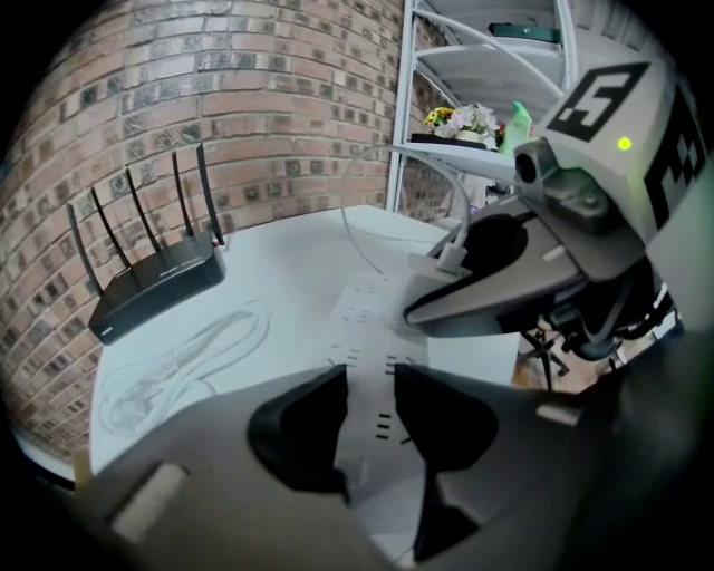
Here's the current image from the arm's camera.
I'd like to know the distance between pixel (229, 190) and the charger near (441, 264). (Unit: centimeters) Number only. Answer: 49.6
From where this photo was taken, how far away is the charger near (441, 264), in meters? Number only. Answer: 0.107
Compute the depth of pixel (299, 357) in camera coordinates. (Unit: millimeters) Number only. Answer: 141
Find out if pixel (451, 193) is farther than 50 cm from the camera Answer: Yep
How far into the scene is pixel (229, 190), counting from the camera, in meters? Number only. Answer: 0.323
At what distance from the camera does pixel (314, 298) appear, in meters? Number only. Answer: 0.206
